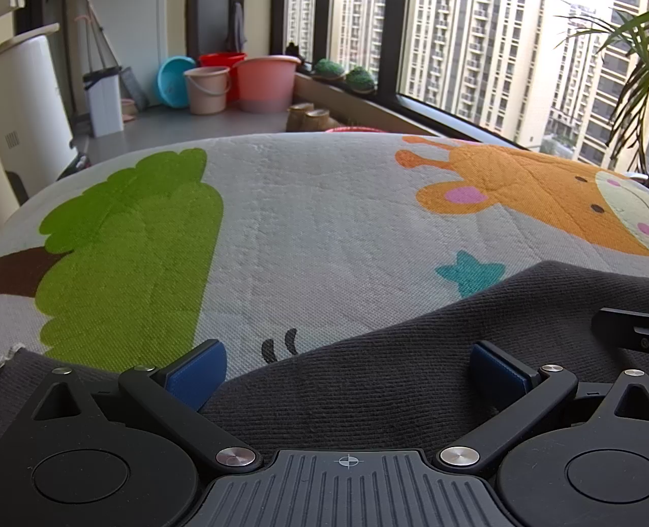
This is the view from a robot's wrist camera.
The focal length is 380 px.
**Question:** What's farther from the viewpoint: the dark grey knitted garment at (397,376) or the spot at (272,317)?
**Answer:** The spot at (272,317)

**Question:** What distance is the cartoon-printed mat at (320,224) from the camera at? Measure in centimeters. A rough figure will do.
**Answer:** ~24 cm

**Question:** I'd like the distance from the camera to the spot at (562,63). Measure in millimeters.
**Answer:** ~1006 mm

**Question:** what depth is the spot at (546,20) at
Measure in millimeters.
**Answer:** ~969 mm

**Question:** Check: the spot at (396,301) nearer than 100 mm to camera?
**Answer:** Nope

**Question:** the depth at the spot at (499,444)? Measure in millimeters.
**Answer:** ~62 mm

